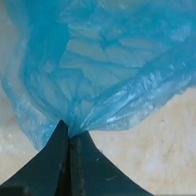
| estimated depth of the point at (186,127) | 42.5 cm |
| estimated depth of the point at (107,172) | 9.1 cm |
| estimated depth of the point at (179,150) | 42.2 cm |
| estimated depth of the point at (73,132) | 13.0 cm |
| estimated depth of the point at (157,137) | 39.1 cm |
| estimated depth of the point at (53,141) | 11.7 cm |
